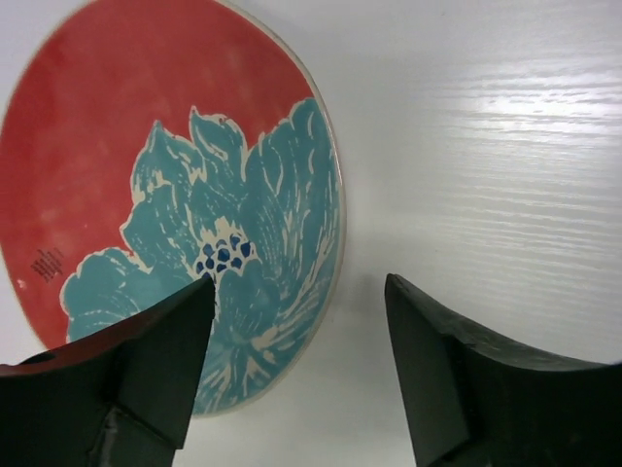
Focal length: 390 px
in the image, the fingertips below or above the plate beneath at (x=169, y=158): below
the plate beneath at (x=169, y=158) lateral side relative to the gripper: left
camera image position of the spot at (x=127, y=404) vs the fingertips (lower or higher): lower
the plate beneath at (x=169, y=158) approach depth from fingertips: 8 centimeters
